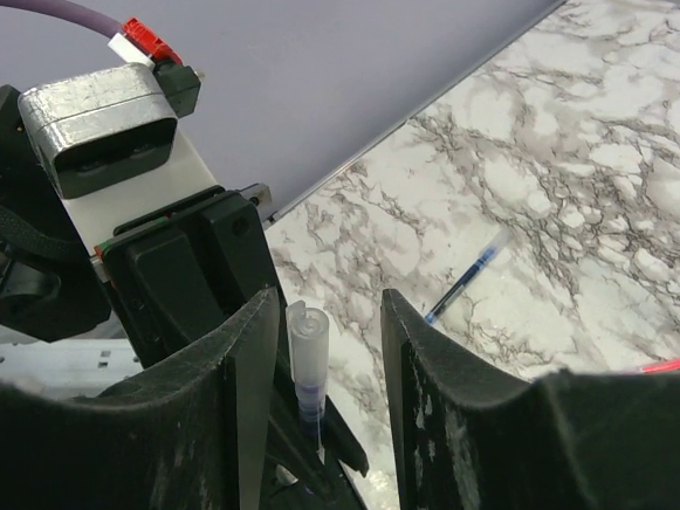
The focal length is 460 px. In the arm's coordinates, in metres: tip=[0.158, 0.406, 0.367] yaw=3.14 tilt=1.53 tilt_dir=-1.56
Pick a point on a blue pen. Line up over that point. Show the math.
Blue pen: at (500, 241)
Spot straight below the gripper: (485, 484)
Error right in the picture ≈ 0.064 m
Error up in the picture ≈ 0.247 m
Picture right, in the arm's axes = (cos(yaw), sin(yaw)) = (cos(3.14), sin(3.14)) = (-1.000, 0.002)
Picture up, in the arm's axes = (-sin(yaw), cos(yaw)) = (-0.002, -1.000)
Move = error right × picture right + error up × picture up = 0.064 × (-1.000, 0.002) + 0.247 × (-0.002, -1.000) = (-0.064, -0.247) m
Goal = tip + move = (0.158, 0.406) + (-0.064, -0.247) = (0.094, 0.159) m
Distance to move = √((-0.064)² + (-0.247)²) = 0.255 m
Lined up to begin with (within 0.02 m)? 0.255 ≥ 0.02, so no
